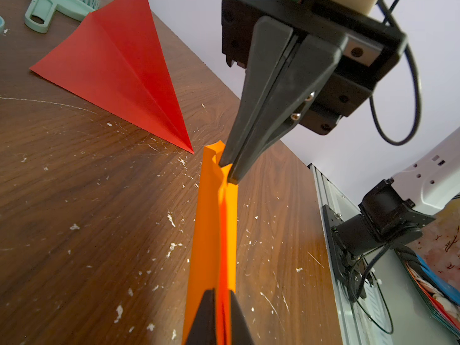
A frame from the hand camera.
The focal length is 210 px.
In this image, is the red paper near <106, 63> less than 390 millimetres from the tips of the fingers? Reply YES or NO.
YES.
